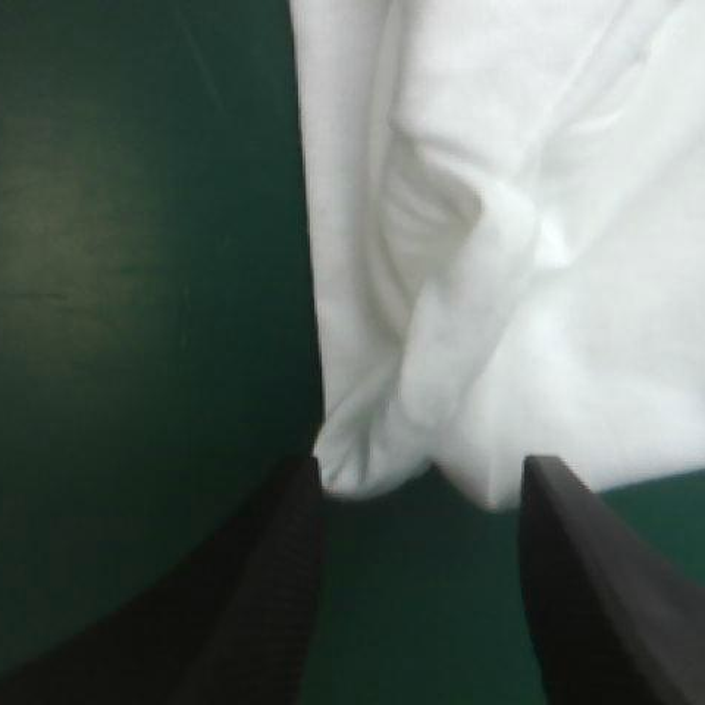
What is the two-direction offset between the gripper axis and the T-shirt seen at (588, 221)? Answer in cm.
right: 3.0; up: 4.0

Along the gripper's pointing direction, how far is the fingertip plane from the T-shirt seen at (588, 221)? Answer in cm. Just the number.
3.3

